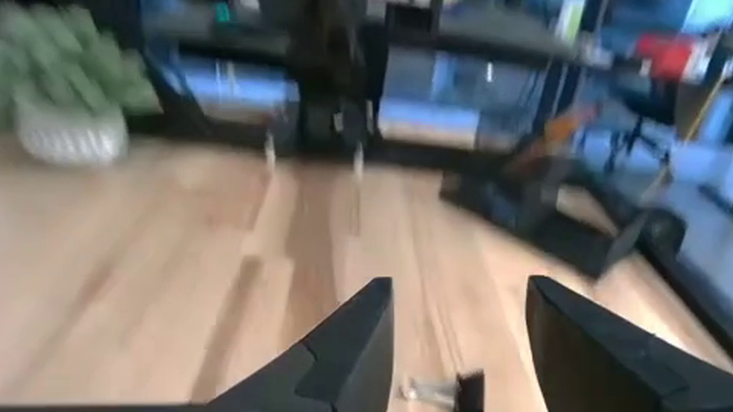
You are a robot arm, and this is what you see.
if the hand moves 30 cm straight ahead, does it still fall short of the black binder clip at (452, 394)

No

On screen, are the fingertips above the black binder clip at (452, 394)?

Yes

